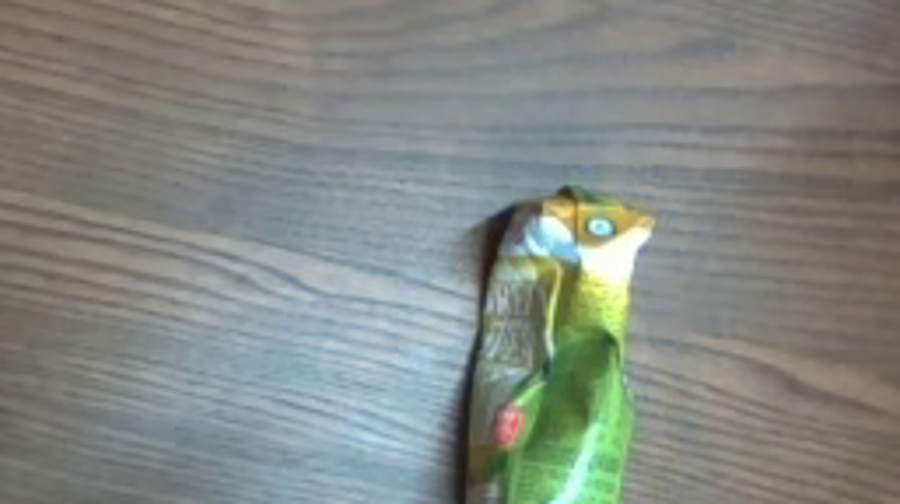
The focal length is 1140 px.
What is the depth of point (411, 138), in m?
0.435
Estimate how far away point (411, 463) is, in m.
0.427
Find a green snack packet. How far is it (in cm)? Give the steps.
Location: (548, 397)
Edges: (475, 374), (628, 390)
Apparent span = √((628 − 475)² + (390 − 374)²) = 154 px
Actual span ≈ 5.6 cm
Distance = focal length × actual span / apparent span = 1140 × 5.6 / 154 = 41.5 cm
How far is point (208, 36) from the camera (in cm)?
42.9
